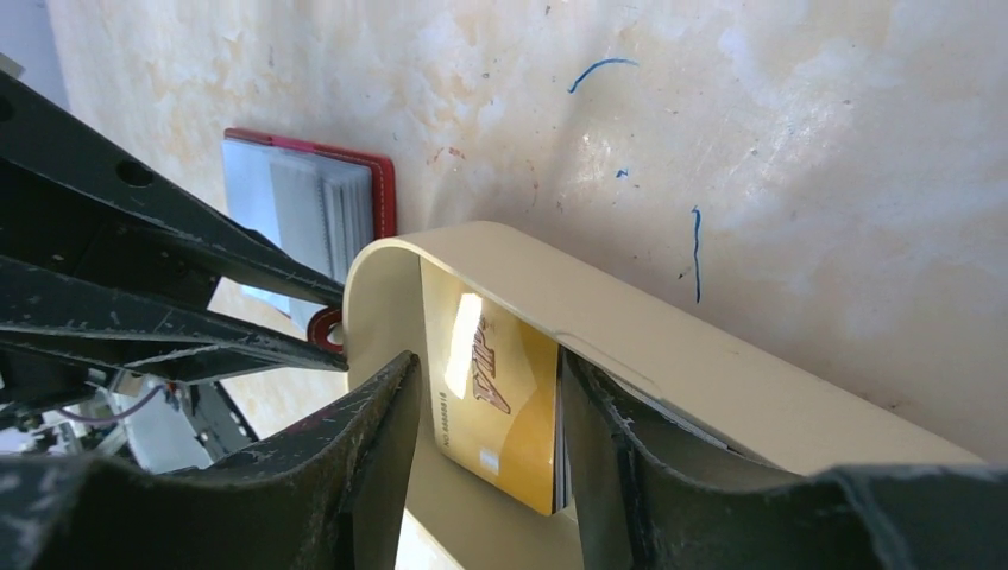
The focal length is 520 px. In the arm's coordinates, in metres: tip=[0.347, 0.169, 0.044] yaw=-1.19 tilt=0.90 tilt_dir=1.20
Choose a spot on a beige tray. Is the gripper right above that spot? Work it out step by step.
Beige tray: at (782, 415)
Going straight down, the gripper lands at: (514, 348)
Error right in the image ≈ 0.077 m
Error up in the image ≈ 0.014 m (measured parallel to the ground, though from here the point appears below the landing spot)
Image right, in the arm's axes = (cos(yaw), sin(yaw)) = (cos(-1.19), sin(-1.19)) = (0.372, -0.928)
Image up, in the arm's axes = (-sin(yaw), cos(yaw)) = (0.928, 0.372)
Move = error right × image right + error up × image up = 0.077 × (0.372, -0.928) + 0.014 × (0.928, 0.372) = (0.042, -0.066) m
Goal = tip + move = (0.347, 0.169) + (0.042, -0.066) = (0.389, 0.103) m
Distance to move = √(0.042² + (-0.066)²) = 0.078 m
Lined up (within 0.02 m)? 0.078 ≥ 0.02, so no
